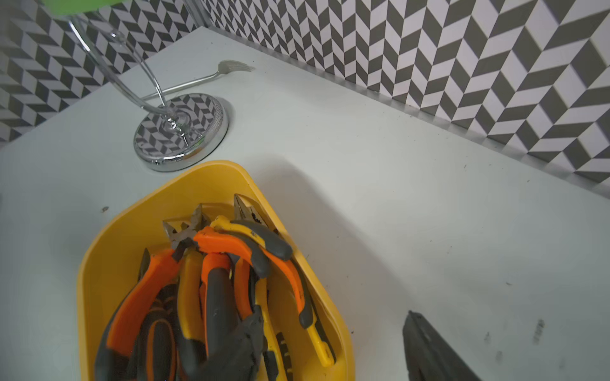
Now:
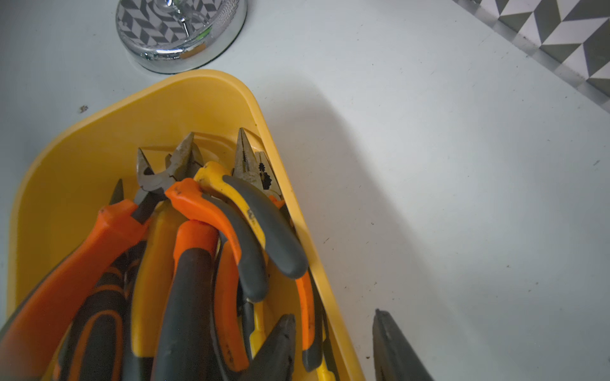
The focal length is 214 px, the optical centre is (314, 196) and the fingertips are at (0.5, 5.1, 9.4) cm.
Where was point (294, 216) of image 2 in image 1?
[281, 232]
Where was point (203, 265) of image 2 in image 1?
[224, 276]
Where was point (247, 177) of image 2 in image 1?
[246, 220]
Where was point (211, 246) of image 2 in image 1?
[226, 266]
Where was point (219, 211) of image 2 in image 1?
[232, 236]
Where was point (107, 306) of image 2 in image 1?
[159, 317]
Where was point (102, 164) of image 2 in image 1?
[136, 236]
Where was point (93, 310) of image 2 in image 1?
[152, 320]
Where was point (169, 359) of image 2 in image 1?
[216, 317]
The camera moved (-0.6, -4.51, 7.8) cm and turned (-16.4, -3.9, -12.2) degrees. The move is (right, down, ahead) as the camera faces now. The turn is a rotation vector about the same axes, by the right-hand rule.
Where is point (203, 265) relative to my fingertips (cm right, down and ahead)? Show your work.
Match in image 1: (224, 276)
Lens distortion: small
Corrected for the turn = (224, 276) rotated by (16.4, 3.9, 12.2) degrees = (237, 193)
Parallax in y = 193 − 265 = -72 px
Pixels from centre = 193 − 196 = -3 px
Depth = (focal length × move down − pixels from centre × move ahead) / parallax = (214 × (-4.51) − (-3) × 7.8) / (-72) = (-965.14 − (-23.4)) / (-72) = -941.74 / (-72) = 13.1 cm
Right of the camera ≈ -6.9 cm
Down from the camera ≈ 4.0 cm
Offset = (right, down, depth) − fingertips = (-6.9, 4.0, 13.1) − (0.5, 5.1, 9.4) = (-7.4, -1.1, 3.7) cm
Between the fingers? no
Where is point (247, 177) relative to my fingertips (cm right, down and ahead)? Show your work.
Match in image 1: (246, 220)
Lens distortion: small, but non-square pixels can throw off triangulation
Depth by eye ≈ 16.8 cm
Right of the camera = (x − centre x) × depth / focal length = (247 − 314) × 16.8 / 214 = -5.3 cm
Down from the camera = (y − centre y) × depth / focal length = (177 − 196) × 16.8 / 214 = -1.5 cm
Offset = (right, down, depth) − fingertips = (-5.3, -1.5, 16.8) − (0.5, 5.1, 9.4) = (-5.8, -6.6, 7.4) cm
Between the fingers? no
